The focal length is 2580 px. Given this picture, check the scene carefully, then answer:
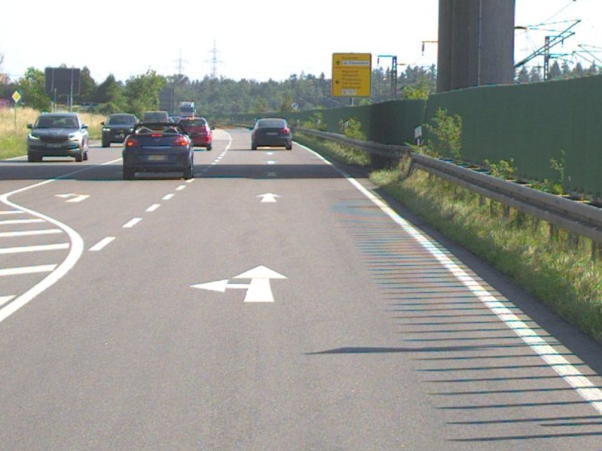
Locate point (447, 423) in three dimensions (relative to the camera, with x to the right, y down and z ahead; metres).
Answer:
(0.72, 0.97, 12.69)

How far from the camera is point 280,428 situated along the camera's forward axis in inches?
495

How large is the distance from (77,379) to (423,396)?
203 cm

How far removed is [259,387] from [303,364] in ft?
4.56

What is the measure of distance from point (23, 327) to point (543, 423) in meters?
6.15

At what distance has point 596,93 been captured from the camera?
2730 centimetres

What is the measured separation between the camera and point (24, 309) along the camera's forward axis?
19.6m

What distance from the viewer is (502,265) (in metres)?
25.7

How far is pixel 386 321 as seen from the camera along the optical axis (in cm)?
1888

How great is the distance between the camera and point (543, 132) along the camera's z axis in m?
32.9

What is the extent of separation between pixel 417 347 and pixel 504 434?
4428 millimetres

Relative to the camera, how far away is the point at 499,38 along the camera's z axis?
68.5 m

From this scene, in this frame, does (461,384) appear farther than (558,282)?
No

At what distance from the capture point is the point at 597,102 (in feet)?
89.1

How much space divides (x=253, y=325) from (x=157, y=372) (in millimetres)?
3375

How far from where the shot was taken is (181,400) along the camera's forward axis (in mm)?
13654

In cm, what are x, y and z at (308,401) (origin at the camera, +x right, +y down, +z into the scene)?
(4, 93, 1370)

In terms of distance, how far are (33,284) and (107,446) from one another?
1103 cm

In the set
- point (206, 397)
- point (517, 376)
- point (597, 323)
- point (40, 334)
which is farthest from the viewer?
point (597, 323)

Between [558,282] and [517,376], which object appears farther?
[558,282]

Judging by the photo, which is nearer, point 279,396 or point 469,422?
point 469,422

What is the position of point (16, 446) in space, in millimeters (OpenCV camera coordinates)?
(-1296, 1002, 11817)

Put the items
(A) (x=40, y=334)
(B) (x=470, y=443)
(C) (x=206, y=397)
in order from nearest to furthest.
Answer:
(B) (x=470, y=443) → (C) (x=206, y=397) → (A) (x=40, y=334)
